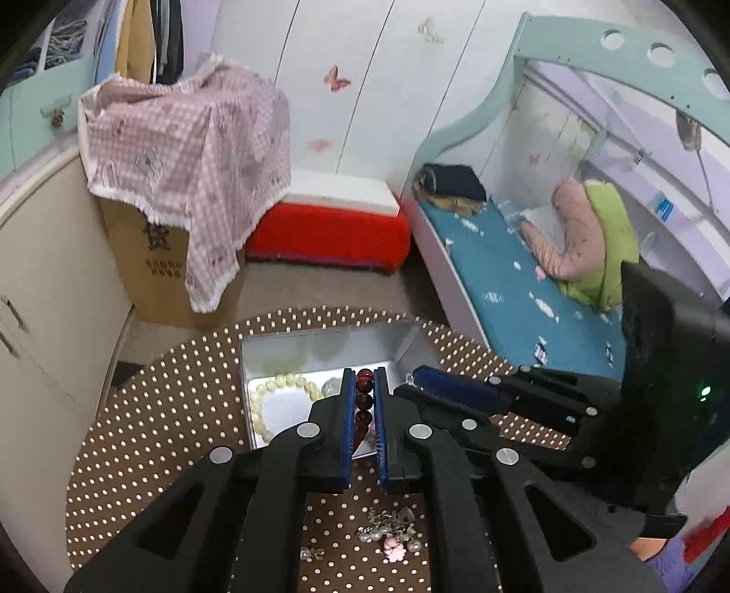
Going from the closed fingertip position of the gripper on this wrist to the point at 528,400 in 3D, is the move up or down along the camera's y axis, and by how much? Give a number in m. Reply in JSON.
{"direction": "down", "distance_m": 0.018}

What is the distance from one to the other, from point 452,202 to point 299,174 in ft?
2.49

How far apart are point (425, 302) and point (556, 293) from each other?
2.201 ft

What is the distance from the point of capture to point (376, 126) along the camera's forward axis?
1.19 m

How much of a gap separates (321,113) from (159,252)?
37.39 inches

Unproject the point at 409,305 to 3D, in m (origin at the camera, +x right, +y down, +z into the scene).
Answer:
(0.216, 0.003, 1.396)

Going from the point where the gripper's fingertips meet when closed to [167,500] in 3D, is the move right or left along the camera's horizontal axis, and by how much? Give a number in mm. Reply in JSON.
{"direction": "left", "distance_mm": 49}

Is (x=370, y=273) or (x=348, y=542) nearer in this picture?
(x=348, y=542)

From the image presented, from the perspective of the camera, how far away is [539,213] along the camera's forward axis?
1.24 m

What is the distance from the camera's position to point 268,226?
113.9cm

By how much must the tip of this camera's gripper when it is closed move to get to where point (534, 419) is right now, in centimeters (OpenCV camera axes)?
(9.7, 3.1, 0.1)

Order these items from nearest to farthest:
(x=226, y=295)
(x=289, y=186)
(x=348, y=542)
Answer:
(x=348, y=542)
(x=226, y=295)
(x=289, y=186)

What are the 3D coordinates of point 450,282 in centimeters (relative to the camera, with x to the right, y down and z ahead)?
(31.2, -8.6, 101.2)

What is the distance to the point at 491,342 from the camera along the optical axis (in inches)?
30.74

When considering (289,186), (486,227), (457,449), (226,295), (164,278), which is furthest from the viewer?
(486,227)

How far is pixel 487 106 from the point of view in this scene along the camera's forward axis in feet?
3.59

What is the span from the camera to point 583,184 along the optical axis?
3.382ft

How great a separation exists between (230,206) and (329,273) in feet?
2.45

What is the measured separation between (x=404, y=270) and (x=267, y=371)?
4.615 ft

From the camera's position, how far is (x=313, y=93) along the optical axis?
1019mm

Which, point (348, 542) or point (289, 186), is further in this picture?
point (289, 186)

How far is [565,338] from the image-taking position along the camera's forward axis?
0.88 m

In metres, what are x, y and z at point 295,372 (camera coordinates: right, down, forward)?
(-0.061, 0.058, 0.236)

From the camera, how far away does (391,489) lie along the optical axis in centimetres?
6.6

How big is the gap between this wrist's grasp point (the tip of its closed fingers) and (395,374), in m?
0.14

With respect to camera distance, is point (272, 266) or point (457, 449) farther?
point (272, 266)

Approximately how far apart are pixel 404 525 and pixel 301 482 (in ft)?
0.57
